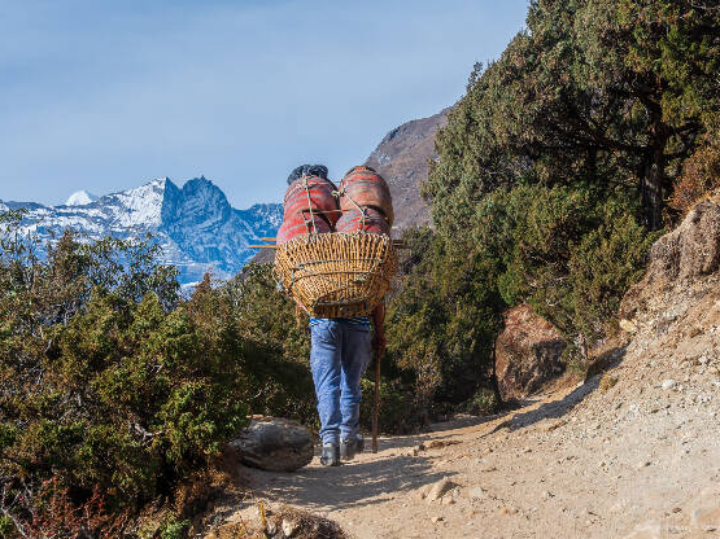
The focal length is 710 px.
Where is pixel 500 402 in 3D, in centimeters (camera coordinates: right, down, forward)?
(326, 310, 1638)

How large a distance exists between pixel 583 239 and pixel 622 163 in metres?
7.15

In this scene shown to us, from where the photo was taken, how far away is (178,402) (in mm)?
5740

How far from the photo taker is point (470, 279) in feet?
58.6

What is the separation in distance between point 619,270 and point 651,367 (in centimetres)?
384

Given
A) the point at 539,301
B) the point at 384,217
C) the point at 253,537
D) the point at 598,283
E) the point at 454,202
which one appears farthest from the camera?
the point at 454,202

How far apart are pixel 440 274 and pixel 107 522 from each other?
43.3 ft

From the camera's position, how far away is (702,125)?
14.7 m

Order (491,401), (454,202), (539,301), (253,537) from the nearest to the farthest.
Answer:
(253,537), (539,301), (491,401), (454,202)

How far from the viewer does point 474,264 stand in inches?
703

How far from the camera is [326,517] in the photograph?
5.33 m

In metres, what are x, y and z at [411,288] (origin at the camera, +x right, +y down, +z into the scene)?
(1.31, 0.48, 17.80)

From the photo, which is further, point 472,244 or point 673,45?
point 472,244

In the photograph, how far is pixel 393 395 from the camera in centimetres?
1309

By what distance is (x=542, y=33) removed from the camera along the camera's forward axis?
59.2 ft

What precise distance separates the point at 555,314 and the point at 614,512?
27.6 ft

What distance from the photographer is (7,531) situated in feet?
16.3

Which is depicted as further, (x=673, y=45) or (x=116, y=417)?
(x=673, y=45)

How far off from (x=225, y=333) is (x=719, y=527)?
4945 millimetres

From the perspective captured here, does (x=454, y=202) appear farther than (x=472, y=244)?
Yes

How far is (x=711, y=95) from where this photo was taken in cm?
1384

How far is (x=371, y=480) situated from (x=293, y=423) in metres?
1.25

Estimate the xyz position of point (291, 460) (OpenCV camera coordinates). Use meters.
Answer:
(-0.66, 1.84, 6.79)
